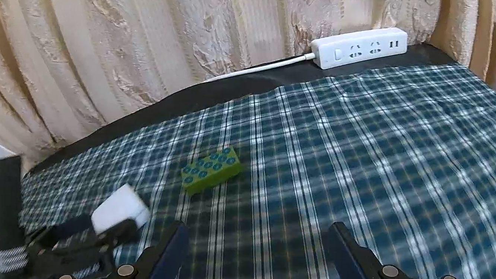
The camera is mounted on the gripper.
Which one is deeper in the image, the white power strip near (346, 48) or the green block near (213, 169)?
The white power strip.
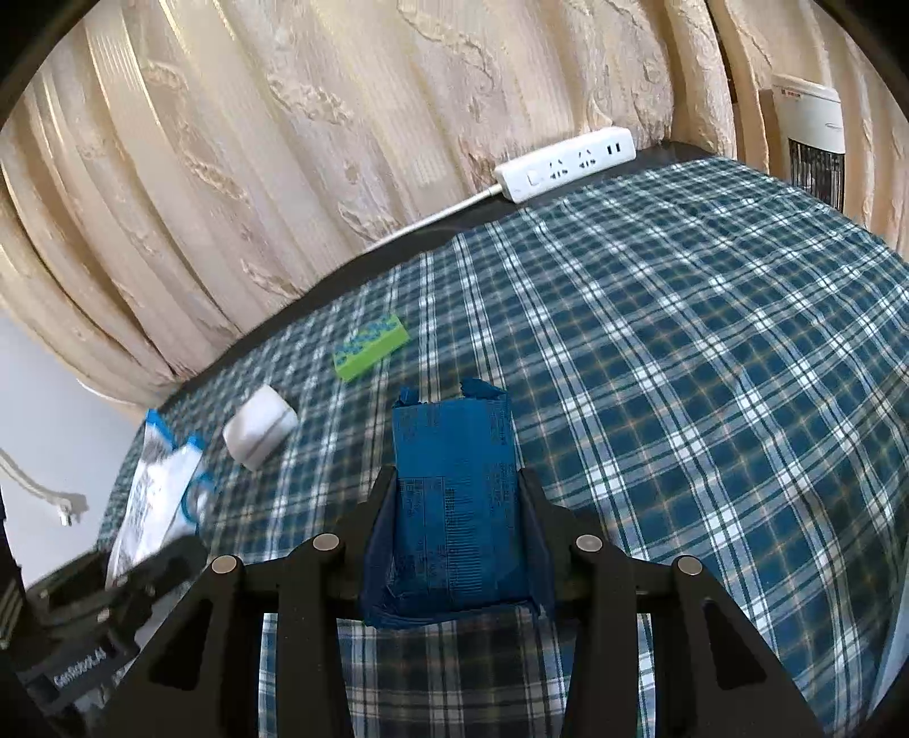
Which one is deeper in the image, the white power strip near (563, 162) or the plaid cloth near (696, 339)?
The white power strip.
